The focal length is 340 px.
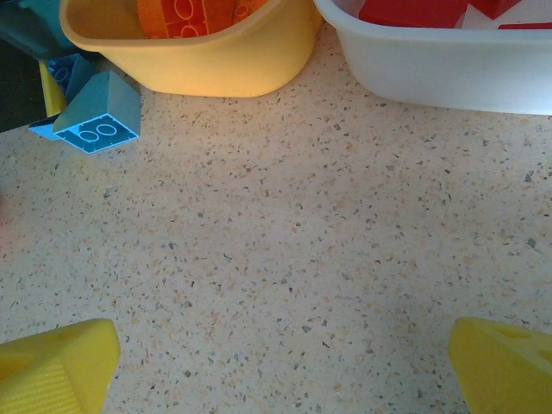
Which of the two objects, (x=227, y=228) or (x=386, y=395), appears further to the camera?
(x=227, y=228)

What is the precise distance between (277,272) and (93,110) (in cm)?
16.5

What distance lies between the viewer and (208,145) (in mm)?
224

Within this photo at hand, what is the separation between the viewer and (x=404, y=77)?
0.506ft

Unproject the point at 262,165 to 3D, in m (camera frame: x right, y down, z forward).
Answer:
(-0.009, -0.028, 0.206)

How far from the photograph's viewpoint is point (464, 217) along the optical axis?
0.161 m

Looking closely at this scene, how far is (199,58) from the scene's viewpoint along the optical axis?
0.172 m

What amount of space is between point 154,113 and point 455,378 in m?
0.245

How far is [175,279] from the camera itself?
0.662 ft

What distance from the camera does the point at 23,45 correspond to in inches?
10.75

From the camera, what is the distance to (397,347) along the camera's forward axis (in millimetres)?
154

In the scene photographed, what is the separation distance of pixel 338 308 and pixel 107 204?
174 mm

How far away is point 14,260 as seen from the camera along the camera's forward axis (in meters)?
0.251

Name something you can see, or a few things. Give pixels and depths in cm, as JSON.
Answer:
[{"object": "table", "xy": [285, 224], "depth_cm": 19.0}]

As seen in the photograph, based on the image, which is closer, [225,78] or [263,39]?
[263,39]

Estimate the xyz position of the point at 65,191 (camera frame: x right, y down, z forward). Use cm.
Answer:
(-16.2, -1.5, 25.5)

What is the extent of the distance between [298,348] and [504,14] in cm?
20.9

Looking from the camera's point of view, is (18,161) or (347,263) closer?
(347,263)
